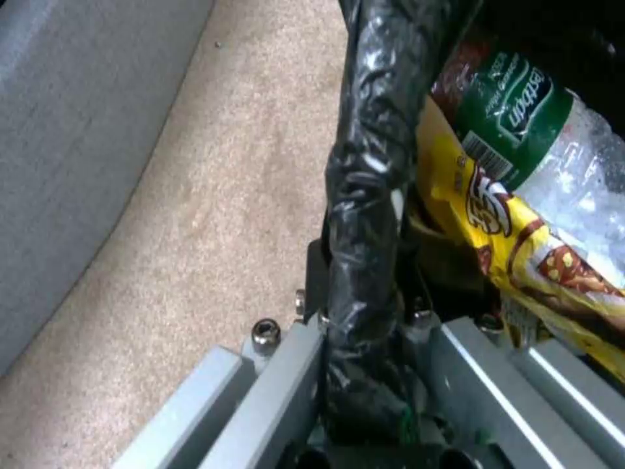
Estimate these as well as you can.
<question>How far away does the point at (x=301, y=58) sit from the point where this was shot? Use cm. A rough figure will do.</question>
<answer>46cm</answer>
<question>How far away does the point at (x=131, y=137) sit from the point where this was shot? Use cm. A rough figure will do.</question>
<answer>42cm</answer>
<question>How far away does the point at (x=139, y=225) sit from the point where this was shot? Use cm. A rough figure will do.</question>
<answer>43cm</answer>
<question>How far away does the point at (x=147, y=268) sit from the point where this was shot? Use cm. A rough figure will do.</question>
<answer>40cm</answer>
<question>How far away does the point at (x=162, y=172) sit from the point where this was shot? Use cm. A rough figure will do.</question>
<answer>45cm</answer>
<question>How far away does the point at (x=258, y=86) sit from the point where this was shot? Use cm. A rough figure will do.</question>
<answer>46cm</answer>
